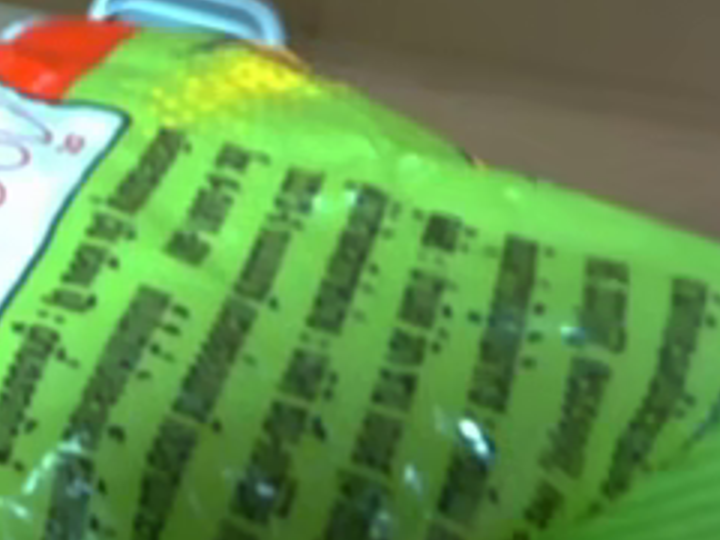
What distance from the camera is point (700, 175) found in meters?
0.519

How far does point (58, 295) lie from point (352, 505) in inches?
0.96

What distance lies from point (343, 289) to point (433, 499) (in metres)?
0.015

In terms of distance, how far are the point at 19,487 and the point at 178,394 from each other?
0.013 metres

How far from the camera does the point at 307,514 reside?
0.067 metres

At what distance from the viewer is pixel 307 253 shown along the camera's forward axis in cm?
7.2

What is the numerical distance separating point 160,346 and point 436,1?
44.5cm

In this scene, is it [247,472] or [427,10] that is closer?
[247,472]

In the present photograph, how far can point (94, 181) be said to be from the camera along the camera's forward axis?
7.2cm

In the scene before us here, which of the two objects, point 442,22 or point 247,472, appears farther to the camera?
point 442,22

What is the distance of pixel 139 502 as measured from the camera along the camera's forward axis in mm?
65

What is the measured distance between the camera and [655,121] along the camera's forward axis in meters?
0.530

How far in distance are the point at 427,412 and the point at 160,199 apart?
24 millimetres

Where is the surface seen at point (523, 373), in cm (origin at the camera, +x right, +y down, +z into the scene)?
(1.0, 0.7, 7.1)

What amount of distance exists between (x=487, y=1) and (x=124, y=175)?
435 mm

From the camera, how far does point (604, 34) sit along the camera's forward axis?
493mm

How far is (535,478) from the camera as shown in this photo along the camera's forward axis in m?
0.070

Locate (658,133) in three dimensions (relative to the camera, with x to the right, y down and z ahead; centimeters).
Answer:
(14.3, -6.9, 52.7)

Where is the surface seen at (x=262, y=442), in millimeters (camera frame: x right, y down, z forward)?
(-7, 12, 67)

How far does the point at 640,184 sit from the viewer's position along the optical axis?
0.513 metres
